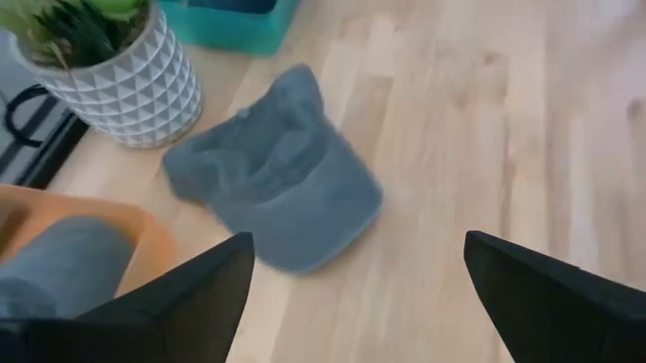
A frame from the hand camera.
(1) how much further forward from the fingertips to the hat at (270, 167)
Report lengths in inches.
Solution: 7.7 in
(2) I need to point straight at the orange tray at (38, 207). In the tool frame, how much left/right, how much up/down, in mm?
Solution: left: 304 mm, down: 79 mm
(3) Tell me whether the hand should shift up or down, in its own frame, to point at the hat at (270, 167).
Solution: down
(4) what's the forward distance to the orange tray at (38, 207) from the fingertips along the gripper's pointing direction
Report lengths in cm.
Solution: 20.4 cm
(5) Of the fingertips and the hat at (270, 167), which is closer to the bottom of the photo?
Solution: the fingertips
